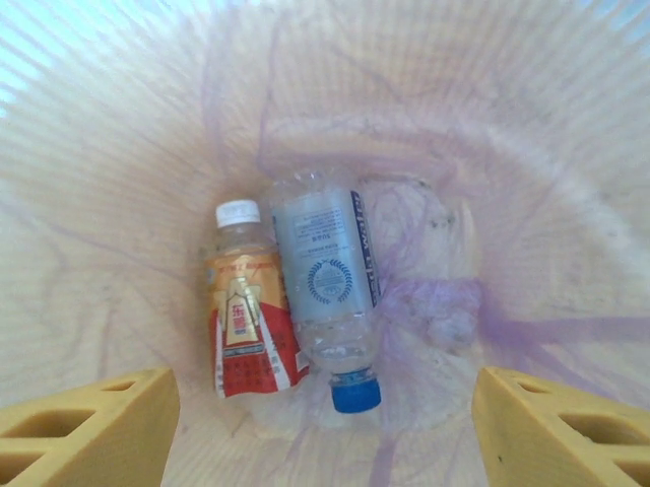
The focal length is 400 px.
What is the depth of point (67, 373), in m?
0.16
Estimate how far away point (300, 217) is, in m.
0.26
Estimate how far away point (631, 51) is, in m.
0.11
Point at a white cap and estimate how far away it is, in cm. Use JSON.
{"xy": [238, 212], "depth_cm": 27.8}
